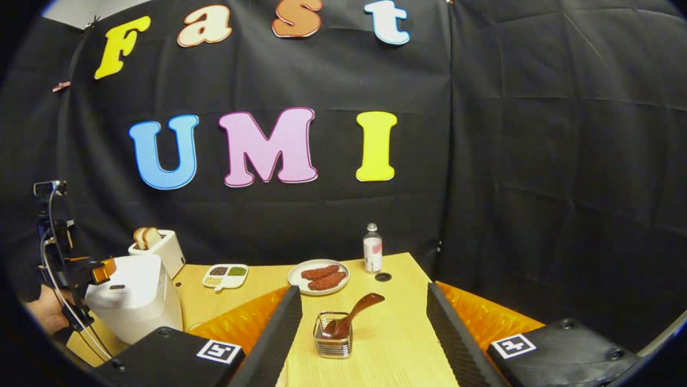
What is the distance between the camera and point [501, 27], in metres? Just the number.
0.697

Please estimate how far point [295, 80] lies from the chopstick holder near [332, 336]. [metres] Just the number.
0.949

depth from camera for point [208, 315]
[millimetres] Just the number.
592

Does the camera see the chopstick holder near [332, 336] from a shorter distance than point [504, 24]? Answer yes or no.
Yes

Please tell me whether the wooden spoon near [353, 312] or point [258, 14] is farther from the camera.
point [258, 14]

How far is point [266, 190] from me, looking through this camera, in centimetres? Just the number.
96.3

